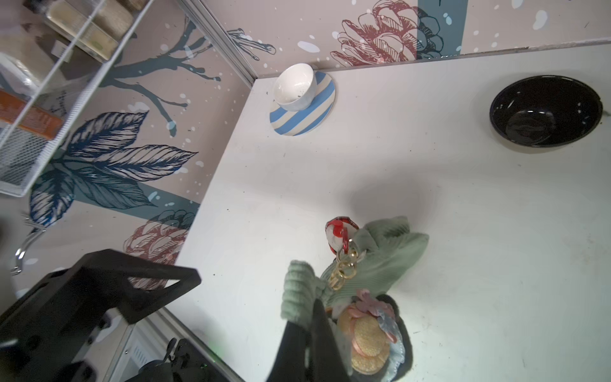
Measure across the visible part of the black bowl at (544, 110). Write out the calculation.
Real size ≈ 10.1 cm
Edge pixels: (546, 74), (546, 147)
Apparent size = 147 − 74 = 73 px
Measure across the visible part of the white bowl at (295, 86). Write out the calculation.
Real size ≈ 12.0 cm
Edge pixels: (295, 64), (295, 111)
Apparent size = 111 − 64 = 47 px
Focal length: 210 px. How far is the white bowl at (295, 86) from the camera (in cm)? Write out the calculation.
Depth = focal length × real size ÷ apparent size = 210 × 12.0 ÷ 47 = 53.6 cm
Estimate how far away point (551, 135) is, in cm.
31.2
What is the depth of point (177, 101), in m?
0.61
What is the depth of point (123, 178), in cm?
54.1
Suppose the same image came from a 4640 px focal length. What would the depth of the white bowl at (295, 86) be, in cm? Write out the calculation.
Depth = focal length × real size ÷ apparent size = 4640 × 12.0 ÷ 47 = 1184.7 cm
